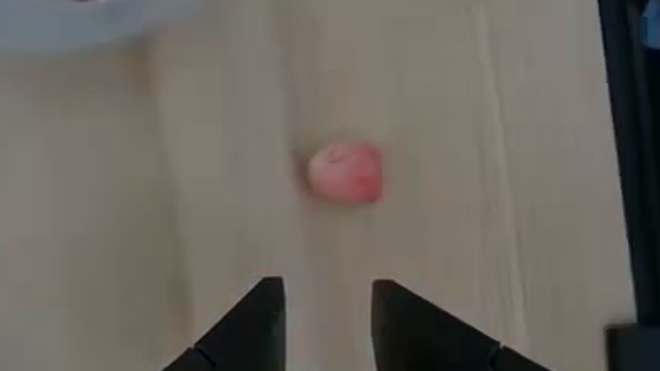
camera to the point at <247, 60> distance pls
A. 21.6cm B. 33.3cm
A. 21.6cm
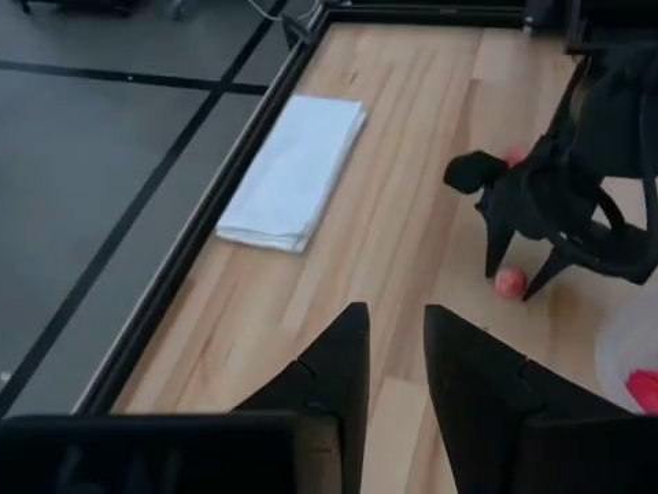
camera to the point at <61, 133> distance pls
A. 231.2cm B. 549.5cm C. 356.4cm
A. 231.2cm
